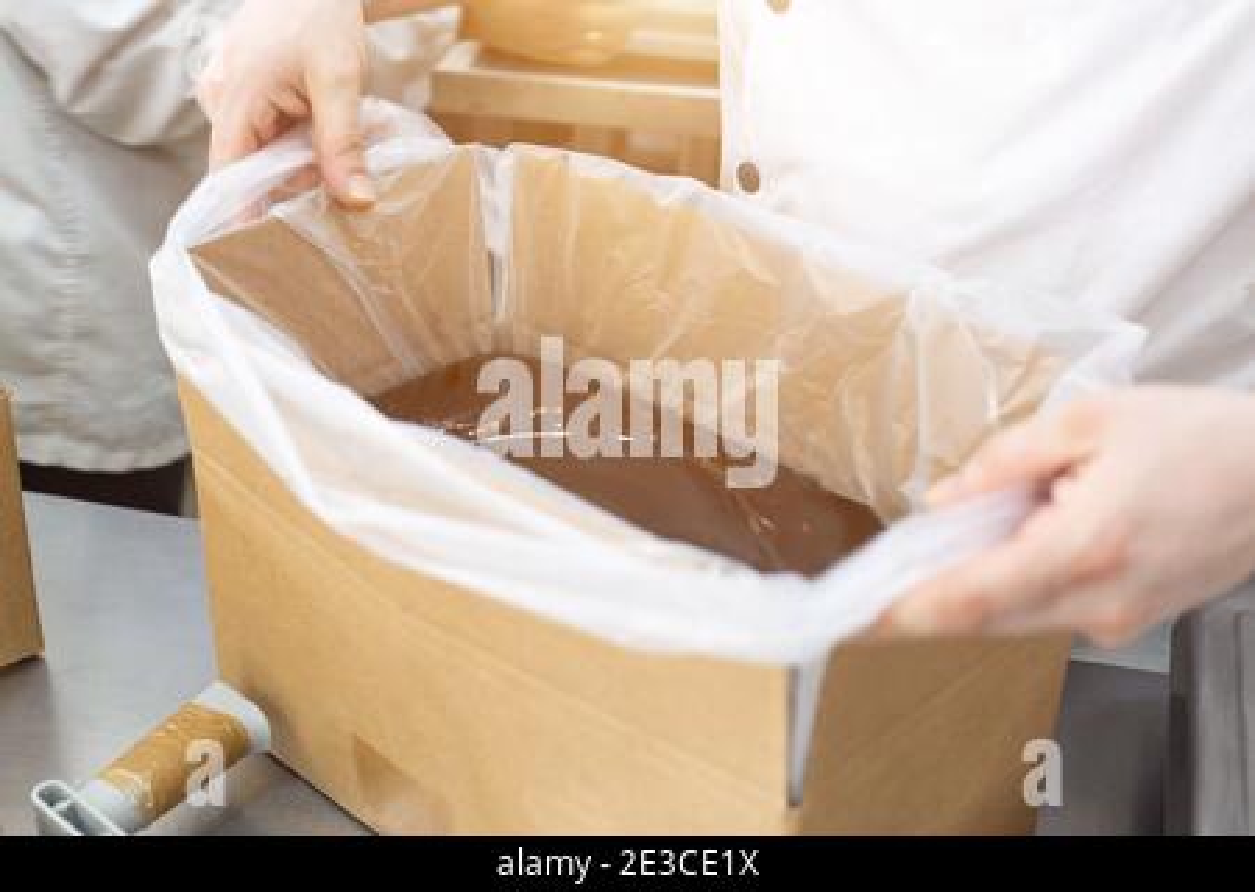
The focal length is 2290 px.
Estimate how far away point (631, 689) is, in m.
0.849
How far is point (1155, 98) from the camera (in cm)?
105.0
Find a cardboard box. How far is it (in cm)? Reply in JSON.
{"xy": [550, 687], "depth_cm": 87.5}
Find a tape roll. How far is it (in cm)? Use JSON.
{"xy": [174, 756], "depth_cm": 97.6}
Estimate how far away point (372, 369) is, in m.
1.159
